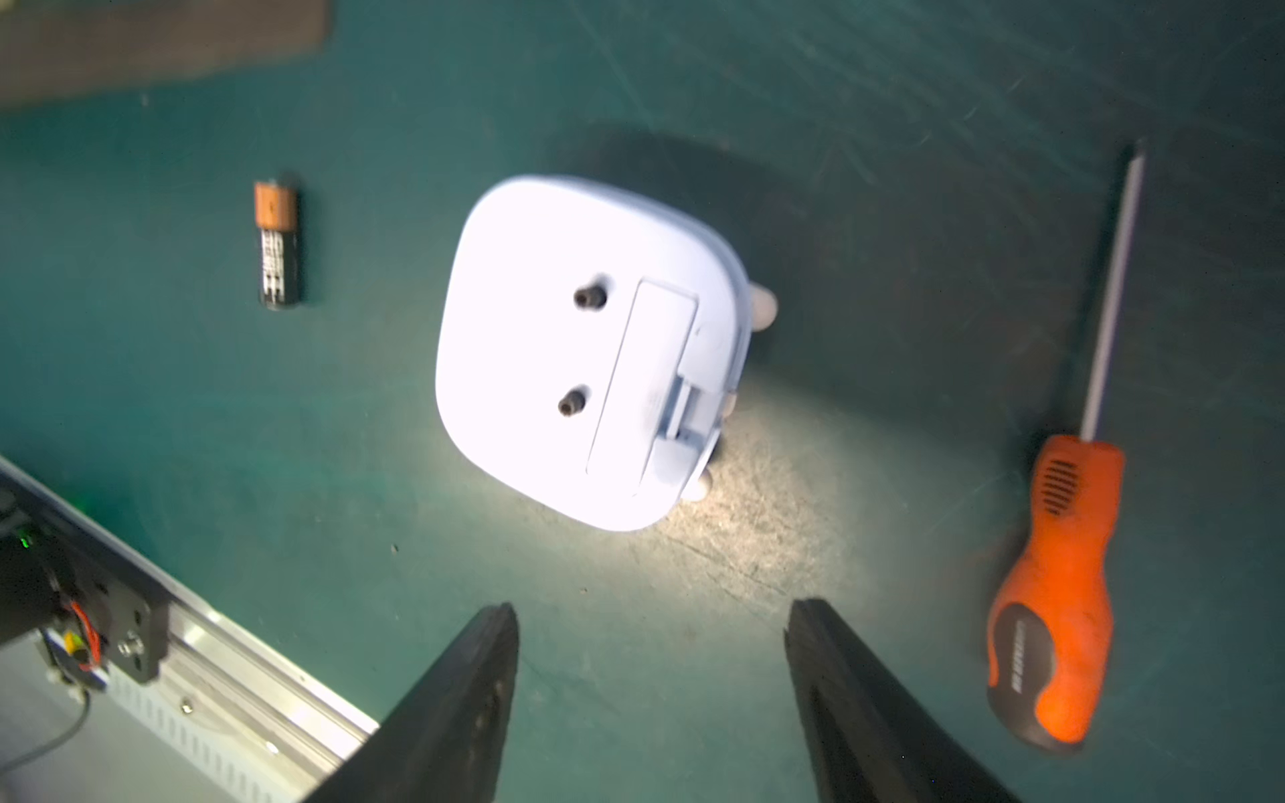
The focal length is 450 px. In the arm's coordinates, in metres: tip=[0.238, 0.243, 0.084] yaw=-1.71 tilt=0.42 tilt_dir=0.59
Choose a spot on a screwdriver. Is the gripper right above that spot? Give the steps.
Screwdriver: pixel (1063, 576)
Spot straight below the gripper: (717, 492)
Error right in the image ~ 0.097 m
Error up in the image ~ -0.005 m
Image right, in the arm's axes = (cos(yaw), sin(yaw)) = (cos(-1.71), sin(-1.71)) = (-0.139, -0.990)
Image up, in the arm's axes = (-sin(yaw), cos(yaw)) = (0.990, -0.139)
Move = error right * image right + error up * image up = 0.097 * (-0.139, -0.990) + (-0.005) * (0.990, -0.139) = (-0.018, -0.095) m
New position = tip + move = (0.238, 0.243) + (-0.018, -0.095) = (0.220, 0.148) m
Distance to move = sqrt((-0.018)**2 + (-0.095)**2) = 0.097 m
Lined up (within 0.02 m)? 0.097 >= 0.02, so no
